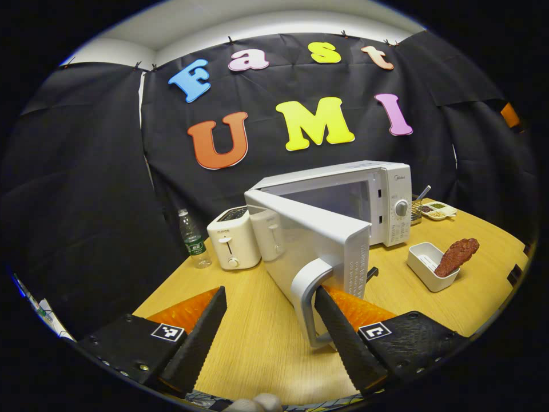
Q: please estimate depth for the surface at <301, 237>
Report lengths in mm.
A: 179 millimetres
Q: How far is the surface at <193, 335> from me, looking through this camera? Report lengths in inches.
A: 2.5 inches
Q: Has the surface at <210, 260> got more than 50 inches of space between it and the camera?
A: no
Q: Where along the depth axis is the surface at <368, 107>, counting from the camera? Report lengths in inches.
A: 29.7 inches
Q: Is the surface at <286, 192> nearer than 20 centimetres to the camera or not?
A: no
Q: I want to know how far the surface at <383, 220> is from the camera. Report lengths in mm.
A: 424 millimetres
